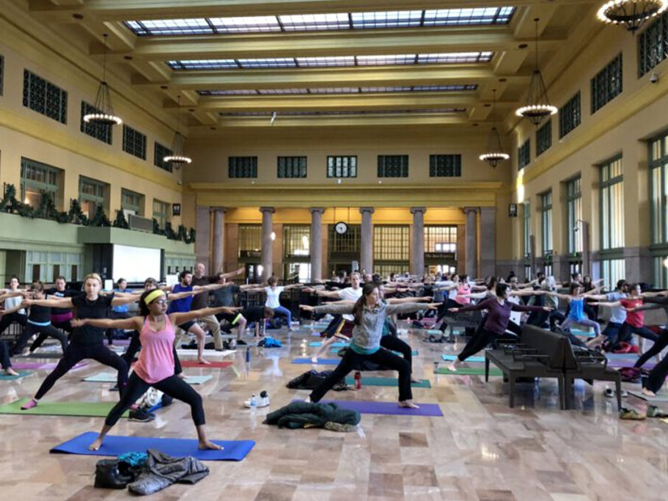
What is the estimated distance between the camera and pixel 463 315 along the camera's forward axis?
1487cm

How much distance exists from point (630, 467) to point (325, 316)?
16260 millimetres

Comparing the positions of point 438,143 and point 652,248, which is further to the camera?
point 438,143

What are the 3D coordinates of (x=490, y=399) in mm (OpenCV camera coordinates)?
(2174, 2074, 8156)

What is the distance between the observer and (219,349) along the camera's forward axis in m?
12.2

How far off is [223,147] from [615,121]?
24.1m

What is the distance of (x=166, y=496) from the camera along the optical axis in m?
4.54

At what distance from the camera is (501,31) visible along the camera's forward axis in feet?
70.9

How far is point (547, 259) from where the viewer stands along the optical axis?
28.4 metres

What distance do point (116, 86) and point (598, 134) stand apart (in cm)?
2066

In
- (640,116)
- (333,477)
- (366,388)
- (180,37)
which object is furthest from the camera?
(180,37)

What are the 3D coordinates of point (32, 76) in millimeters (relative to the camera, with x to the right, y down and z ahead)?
(-11127, -6415, 21312)

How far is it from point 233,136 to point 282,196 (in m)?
4.96

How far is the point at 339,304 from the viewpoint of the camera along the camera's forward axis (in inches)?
316

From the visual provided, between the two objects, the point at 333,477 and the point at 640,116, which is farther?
the point at 640,116

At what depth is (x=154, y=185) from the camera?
32.3 metres

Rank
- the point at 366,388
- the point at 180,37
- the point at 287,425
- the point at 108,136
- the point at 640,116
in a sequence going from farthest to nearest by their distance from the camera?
the point at 108,136 → the point at 180,37 → the point at 640,116 → the point at 366,388 → the point at 287,425

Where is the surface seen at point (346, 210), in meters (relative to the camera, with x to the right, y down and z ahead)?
(0.84, -2.73, 39.49)

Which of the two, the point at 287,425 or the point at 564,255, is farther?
the point at 564,255

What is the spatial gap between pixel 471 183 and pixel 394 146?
5127 millimetres

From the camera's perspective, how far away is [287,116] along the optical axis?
3430 centimetres

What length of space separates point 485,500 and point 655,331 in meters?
10.6

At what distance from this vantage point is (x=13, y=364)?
10.8 metres
